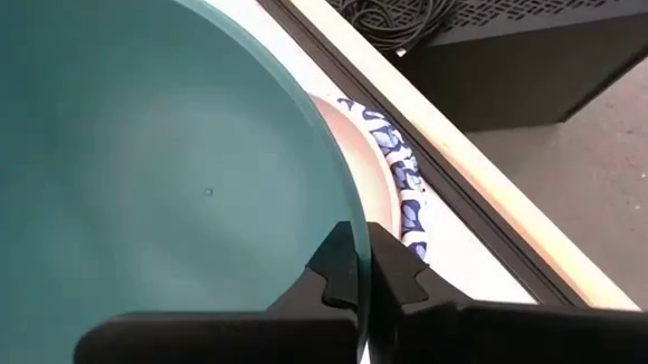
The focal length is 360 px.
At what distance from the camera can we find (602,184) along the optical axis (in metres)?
0.99

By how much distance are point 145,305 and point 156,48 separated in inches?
3.83

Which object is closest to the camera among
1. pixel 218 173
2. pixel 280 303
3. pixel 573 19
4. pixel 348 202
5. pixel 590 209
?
pixel 280 303

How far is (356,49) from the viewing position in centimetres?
32.0

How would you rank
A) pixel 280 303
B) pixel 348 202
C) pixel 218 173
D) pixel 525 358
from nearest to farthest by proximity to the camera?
pixel 525 358, pixel 280 303, pixel 348 202, pixel 218 173

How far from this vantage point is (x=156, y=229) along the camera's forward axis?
141 mm

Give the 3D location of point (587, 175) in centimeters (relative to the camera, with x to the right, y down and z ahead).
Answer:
(71.9, -1.7, 100.8)

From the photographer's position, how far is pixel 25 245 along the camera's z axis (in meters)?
0.13

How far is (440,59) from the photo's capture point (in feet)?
2.06

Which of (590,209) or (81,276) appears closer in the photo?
(81,276)

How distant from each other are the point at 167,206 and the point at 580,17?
2.101 feet

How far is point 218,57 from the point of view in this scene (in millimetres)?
101

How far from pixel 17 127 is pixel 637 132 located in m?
1.29

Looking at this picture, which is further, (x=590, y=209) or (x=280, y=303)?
(x=590, y=209)

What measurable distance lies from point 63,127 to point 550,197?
1153mm

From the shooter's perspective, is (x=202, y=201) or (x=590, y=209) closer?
(x=202, y=201)

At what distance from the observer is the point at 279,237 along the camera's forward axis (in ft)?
0.41

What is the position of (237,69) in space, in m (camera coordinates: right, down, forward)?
(-0.024, -0.032, 0.102)

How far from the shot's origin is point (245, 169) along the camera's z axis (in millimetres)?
123

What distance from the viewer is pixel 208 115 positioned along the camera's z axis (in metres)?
0.12

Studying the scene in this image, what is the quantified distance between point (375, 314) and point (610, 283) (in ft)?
0.81

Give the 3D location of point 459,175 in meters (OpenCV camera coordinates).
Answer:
(0.100, -0.005, 0.270)

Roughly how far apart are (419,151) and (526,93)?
649 millimetres
